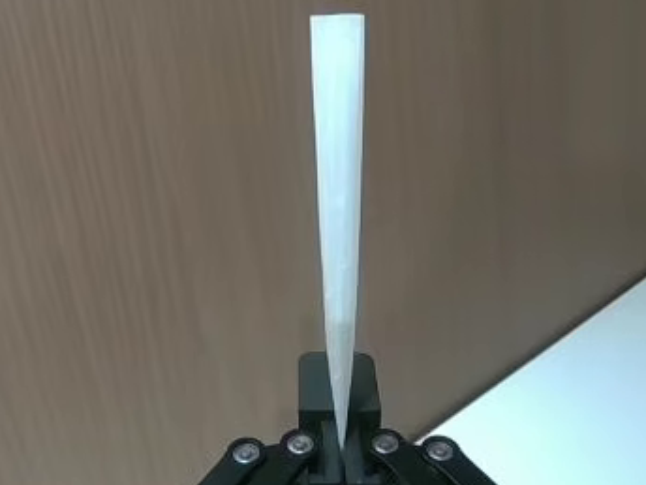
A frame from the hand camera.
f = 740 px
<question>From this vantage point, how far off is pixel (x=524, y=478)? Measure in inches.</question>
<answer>20.0 inches</answer>
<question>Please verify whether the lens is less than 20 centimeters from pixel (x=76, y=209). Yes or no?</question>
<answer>No</answer>
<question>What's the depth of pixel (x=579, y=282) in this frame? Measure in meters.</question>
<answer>0.680 meters</answer>
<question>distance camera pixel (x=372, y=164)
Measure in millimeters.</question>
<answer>472 millimeters</answer>
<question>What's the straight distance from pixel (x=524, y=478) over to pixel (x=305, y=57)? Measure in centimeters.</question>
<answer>31.7 centimeters</answer>
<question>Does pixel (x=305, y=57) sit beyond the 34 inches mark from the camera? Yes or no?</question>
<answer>No</answer>
